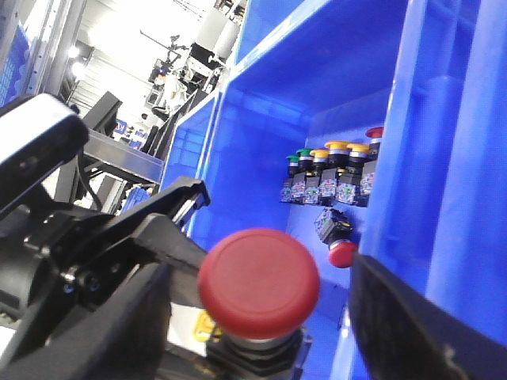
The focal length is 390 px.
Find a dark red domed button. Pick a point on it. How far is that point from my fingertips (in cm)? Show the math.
Where the fingertips would meet: pixel (258, 287), depth ≈ 11.7 cm
Dark red domed button: pixel (257, 281), depth ≈ 11.9 cm
Ahead = object depth − fingertip depth = 11.9 − 11.7 = 0.2 cm
Right of the fingertips ≈ 0.0 cm
Down from the fingertips ≈ -0.1 cm
Straight-line distance = √(ahead² + right² + down²) = √(0.2² + 0.0² + (-0.1)²) = 0.2 cm
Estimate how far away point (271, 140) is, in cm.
62.2
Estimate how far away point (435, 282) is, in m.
0.159
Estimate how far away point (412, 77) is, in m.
0.203
